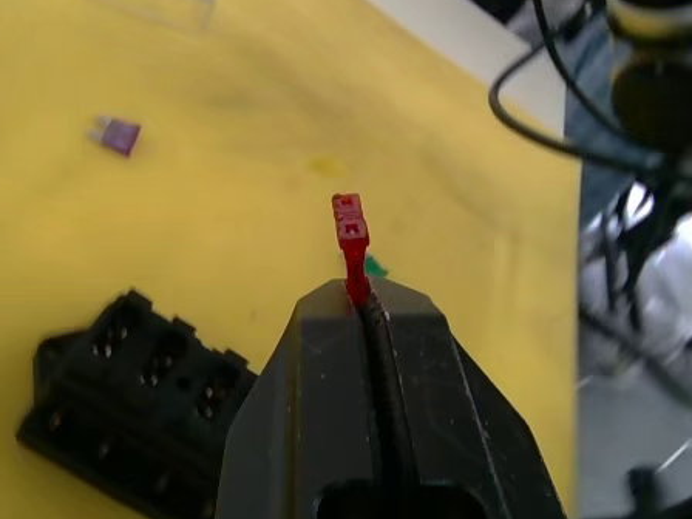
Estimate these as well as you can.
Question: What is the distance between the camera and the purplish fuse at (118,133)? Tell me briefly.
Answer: I'd estimate 25.0 centimeters.

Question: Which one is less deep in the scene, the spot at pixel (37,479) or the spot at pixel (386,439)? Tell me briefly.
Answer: The spot at pixel (386,439) is the nearer one.

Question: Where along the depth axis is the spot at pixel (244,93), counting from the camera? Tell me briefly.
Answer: 32.6 centimeters from the camera.

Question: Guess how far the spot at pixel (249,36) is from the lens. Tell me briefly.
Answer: Approximately 36.4 centimeters.

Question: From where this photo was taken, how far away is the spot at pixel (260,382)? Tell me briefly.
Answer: Estimated at 7.0 centimeters.

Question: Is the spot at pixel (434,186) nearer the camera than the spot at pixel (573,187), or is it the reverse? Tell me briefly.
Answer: Closer: the spot at pixel (434,186)

